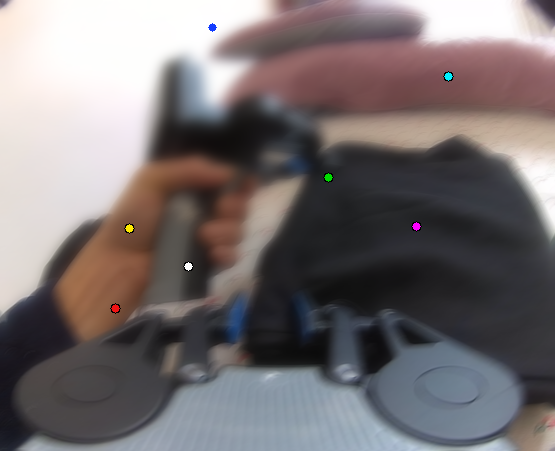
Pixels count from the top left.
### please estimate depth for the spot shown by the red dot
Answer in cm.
Around 14.6 cm.

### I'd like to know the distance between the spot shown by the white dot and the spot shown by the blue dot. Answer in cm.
Close to 185.1 cm.

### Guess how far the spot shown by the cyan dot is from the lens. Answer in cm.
Close to 34.6 cm.

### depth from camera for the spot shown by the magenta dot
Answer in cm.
It's about 17.5 cm away.

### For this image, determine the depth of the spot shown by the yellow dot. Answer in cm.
Roughly 15.0 cm.

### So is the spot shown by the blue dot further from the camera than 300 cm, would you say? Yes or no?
No

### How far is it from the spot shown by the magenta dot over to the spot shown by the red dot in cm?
Estimated: 22.6 cm.

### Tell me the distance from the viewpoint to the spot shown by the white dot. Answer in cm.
Its depth is about 15.5 cm.

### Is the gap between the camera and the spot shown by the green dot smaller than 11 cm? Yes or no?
No

